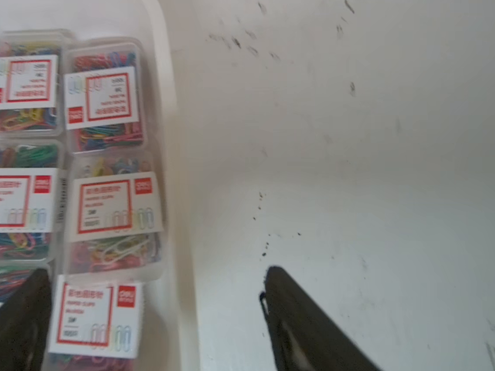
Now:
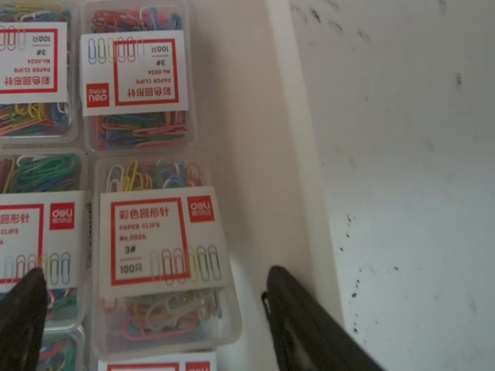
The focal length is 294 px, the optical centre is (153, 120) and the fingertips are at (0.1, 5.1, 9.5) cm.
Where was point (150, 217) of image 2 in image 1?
[107, 192]
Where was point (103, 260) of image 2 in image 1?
[72, 219]
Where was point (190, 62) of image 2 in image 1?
[140, 87]
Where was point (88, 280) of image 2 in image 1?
[60, 229]
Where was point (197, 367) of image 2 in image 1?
[126, 290]
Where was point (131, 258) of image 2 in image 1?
[92, 217]
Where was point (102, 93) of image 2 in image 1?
[78, 113]
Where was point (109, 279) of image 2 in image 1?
[76, 230]
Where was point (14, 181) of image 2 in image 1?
[14, 162]
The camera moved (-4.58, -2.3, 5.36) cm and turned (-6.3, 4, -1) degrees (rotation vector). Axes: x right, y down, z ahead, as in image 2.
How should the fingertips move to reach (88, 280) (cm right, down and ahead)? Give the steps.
Same point in image 1: (60, 229)
Lens distortion: small
Without the rotation = (60, 229) rotated by (6.3, -4, 1) degrees = (39, 194)
Shift in y = 194 - 280 = -86 px
Pixels from centre = 194 - 120 = 74 px
Depth = (focal length * move down - pixels from centre * move ahead) / shift = (294 * (-2.3) - 74 * 5.36) / (-86) = (-676.2 - 396.64) / (-86) = -1072.84 / (-86) = 12.5 cm
Right of the camera ≈ -2.8 cm
Down from the camera ≈ 6.4 cm
Offset = (right, down, depth) - fingertips = (-2.8, 6.4, 12.5) - (0.1, 5.1, 9.5) = (-2.9, 1.3, 3.0) cm
Is that point where the fingertips would close? no
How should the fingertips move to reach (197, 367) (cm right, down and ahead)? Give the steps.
Same point in image 1: (126, 290)
Lens distortion: small
Without the rotation = (126, 290) rotated by (6.3, -4, 1) degrees = (105, 250)
Shift in y = 250 - 367 = -117 px
Pixels from centre = 250 - 120 = 130 px
Depth = (focal length * move down - pixels from centre * move ahead) / shift = (294 * (-2.3) - 130 * 5.36) / (-117) = (-676.2 - 696.8) / (-117) = -1373 / (-117) = 11.7 cm
Right of the camera ≈ 1.7 cm
Down from the camera ≈ 9.2 cm
Offset = (right, down, depth) - fingertips = (1.7, 9.2, 11.7) - (0.1, 5.1, 9.5) = (1.6, 4.1, 2.2) cm
Is that point where the fingertips would close? no
